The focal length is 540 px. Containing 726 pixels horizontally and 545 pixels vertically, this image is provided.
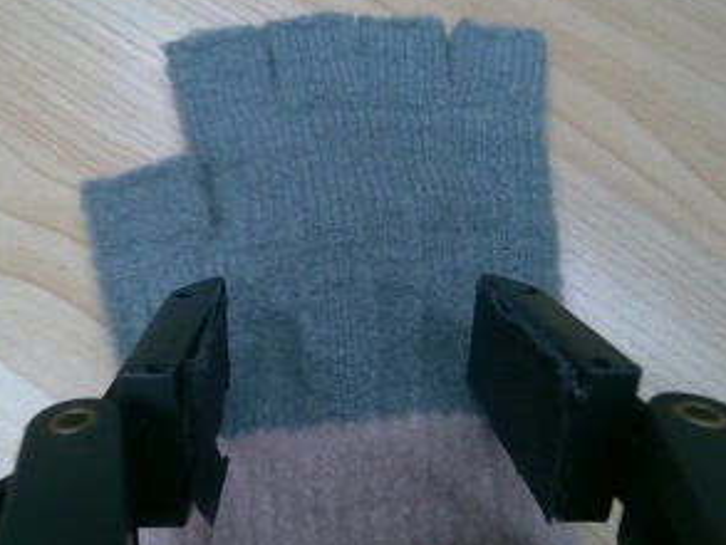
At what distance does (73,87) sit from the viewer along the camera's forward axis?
137 millimetres

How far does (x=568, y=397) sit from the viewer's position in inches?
2.75

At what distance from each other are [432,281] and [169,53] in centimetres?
9.5

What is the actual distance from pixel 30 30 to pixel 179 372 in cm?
12.9

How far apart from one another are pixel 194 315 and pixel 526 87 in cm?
10.6

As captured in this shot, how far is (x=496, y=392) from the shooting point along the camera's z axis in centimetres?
8.9

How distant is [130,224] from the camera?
0.412 feet

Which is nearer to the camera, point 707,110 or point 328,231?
point 328,231

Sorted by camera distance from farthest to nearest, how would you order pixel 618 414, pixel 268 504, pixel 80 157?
pixel 80 157 → pixel 268 504 → pixel 618 414

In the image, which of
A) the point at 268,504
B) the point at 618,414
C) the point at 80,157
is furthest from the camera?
the point at 80,157

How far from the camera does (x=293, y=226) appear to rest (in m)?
0.108

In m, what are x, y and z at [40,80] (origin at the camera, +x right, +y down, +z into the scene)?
(-0.087, -0.052, 0.137)

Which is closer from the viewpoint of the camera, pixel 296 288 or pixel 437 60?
pixel 296 288

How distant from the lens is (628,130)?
0.146m

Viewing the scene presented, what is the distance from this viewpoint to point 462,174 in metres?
0.134

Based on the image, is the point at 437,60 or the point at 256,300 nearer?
the point at 256,300

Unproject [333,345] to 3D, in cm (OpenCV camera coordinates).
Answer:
(-0.6, 1.3, 9.8)

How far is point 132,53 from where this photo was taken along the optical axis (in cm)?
14.1

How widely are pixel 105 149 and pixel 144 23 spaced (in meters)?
0.040

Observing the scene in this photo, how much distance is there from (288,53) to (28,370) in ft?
0.331

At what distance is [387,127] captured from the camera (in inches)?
5.35

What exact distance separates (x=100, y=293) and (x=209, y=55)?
0.226ft

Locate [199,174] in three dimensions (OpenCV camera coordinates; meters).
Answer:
(-0.040, -0.024, 0.129)
